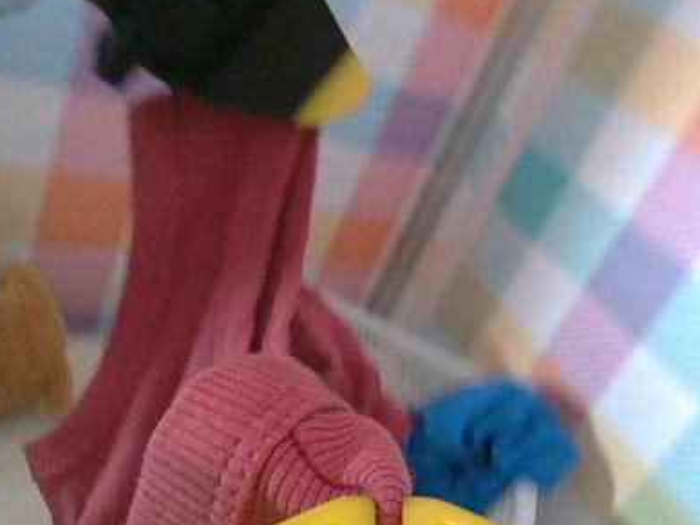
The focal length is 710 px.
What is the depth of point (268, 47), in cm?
24.0
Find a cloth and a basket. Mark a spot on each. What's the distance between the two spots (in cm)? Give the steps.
Cloth: at (485, 437), depth: about 70.4 cm
Basket: at (416, 370), depth: about 81.8 cm
Gap in the image plane: about 8.0 cm
Depth gap = 81.8 - 70.4 = 11.4 cm
Total distance = sqrt(gap in the image plane^2 + depth gap^2) = sqrt(8.0^2 + 11.4^2) = 13.9 cm
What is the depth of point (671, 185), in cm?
68.0
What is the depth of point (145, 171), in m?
0.259
